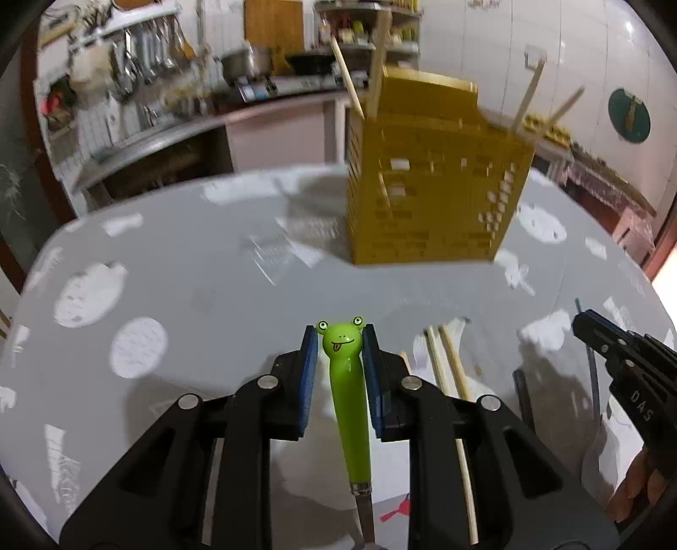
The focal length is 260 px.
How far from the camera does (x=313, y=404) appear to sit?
0.149 meters

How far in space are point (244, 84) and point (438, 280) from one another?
1.164m

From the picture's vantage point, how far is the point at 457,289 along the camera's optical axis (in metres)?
0.216

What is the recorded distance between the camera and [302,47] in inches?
49.34

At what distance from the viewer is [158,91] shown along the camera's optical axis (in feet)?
2.740

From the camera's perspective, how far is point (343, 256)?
24.2 cm

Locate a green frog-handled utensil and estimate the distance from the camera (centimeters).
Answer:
(349, 394), 10.3 centimeters

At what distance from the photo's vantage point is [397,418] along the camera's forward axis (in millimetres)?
65

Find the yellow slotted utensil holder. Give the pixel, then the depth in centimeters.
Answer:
(432,177), 17.8 centimeters

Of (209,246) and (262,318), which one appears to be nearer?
(262,318)

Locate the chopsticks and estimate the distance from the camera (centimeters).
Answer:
[454,364], 16.3 centimeters

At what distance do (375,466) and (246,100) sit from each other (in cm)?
114.0

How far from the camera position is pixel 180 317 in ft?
0.612

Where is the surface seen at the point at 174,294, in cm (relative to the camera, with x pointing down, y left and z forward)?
(2.3, 14.8, 20.3)

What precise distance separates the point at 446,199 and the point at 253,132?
0.999 meters

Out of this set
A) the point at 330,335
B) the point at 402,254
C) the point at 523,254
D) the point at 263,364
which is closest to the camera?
the point at 330,335

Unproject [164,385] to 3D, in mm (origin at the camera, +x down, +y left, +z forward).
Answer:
(83, 126, 145)

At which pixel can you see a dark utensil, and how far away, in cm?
(523, 394), 14.2 cm

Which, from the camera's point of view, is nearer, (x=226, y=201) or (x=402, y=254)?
(x=402, y=254)

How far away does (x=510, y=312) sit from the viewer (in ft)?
0.644

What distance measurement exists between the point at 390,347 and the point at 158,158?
100.4cm
